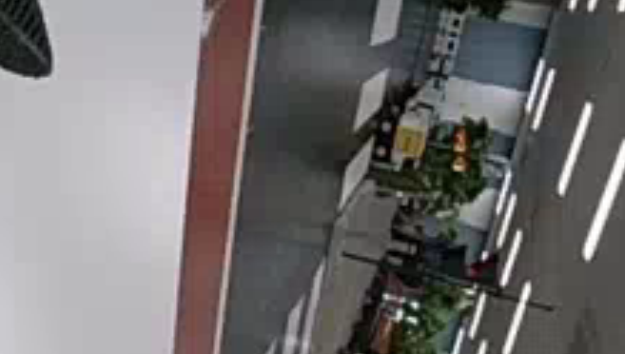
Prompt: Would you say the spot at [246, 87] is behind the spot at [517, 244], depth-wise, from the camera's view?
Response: nope

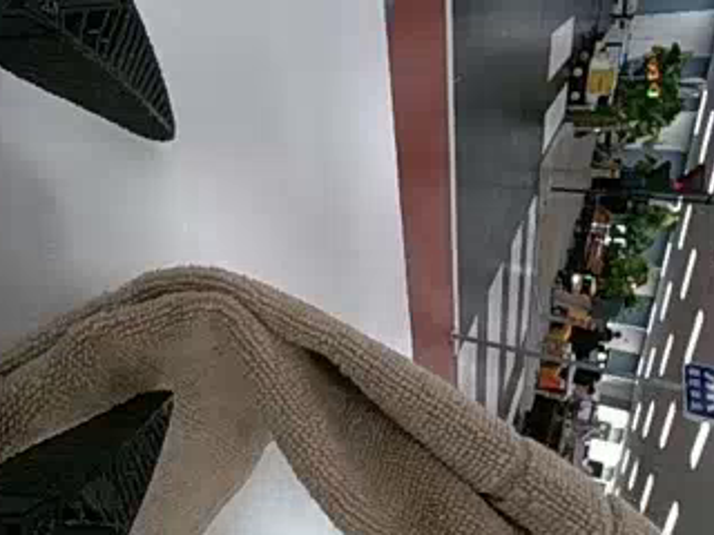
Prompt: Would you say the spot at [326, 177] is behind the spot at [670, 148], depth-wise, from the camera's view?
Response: nope

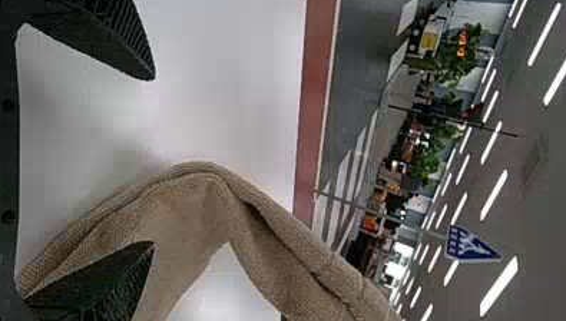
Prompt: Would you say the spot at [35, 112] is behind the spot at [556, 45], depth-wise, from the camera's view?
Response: nope

